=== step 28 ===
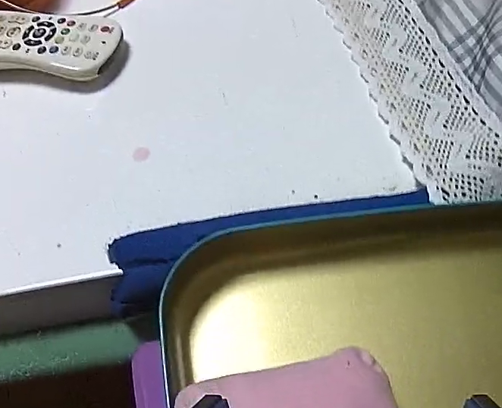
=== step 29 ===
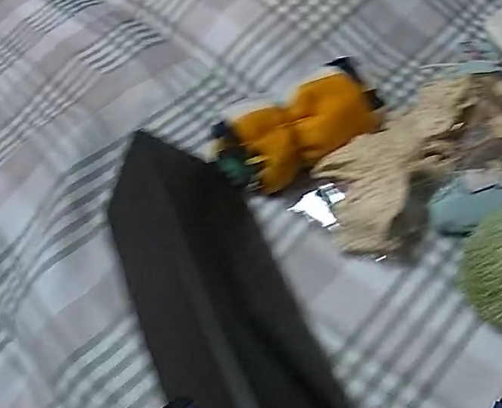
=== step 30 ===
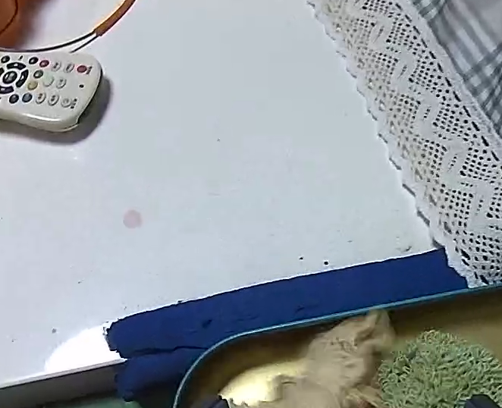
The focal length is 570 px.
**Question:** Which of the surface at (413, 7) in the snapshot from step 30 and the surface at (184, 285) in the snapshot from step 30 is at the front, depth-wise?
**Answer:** the surface at (184, 285) in the snapshot from step 30

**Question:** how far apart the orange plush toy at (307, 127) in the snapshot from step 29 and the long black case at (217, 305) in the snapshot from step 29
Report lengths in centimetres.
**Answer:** 11.5 centimeters

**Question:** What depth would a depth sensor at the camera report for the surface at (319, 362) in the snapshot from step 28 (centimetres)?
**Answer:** 20.2 centimeters

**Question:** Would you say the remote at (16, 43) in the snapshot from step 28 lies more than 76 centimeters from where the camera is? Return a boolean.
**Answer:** false

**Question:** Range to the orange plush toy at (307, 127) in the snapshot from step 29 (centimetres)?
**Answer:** 28.5 centimeters

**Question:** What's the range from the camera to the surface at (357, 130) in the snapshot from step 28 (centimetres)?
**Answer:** 32.8 centimeters

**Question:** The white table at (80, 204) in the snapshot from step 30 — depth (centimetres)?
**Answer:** 29.6 centimeters

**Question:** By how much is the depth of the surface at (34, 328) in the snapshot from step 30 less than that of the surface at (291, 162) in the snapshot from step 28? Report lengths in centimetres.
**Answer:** 5.1 centimeters

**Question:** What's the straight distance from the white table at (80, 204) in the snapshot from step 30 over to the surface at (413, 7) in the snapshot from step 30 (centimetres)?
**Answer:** 23.6 centimeters

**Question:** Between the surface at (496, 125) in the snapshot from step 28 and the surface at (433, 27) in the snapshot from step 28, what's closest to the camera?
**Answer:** the surface at (496, 125) in the snapshot from step 28

